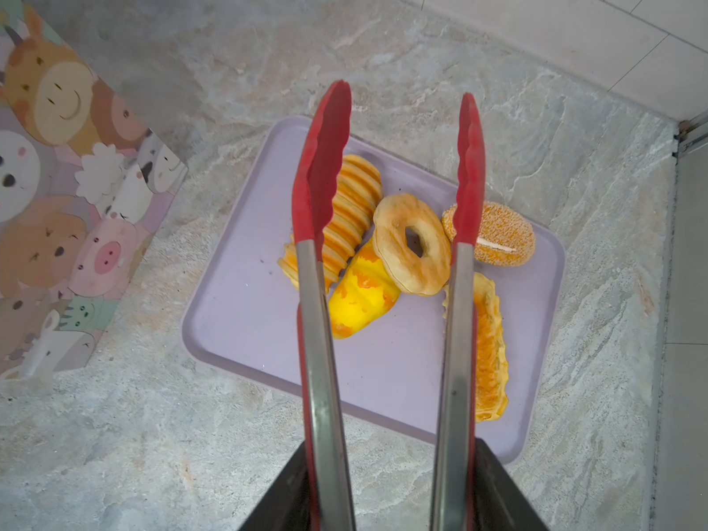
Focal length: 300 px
horizontal and vertical end effector correction for the ridged loaf near 355,193: left: 3.2 cm, up: 3.0 cm
remaining stroke from the jaw tips to the fake bread near 349,230: 23.3 cm
side offset from the gripper to the seeded bun near 500,235: right: 12.0 cm
fingertip centering move for the paper bag near 50,207: left: 22.6 cm, up: 4.3 cm
the crimped pastry near 489,354 distance from fingertips: 23.4 cm
fingertip distance (the lilac tray near 238,322): 26.2 cm
camera range to the ridged loaf near 355,193: 30.6 cm
fingertip-to-glossy yellow roll near 363,299 distance: 20.8 cm
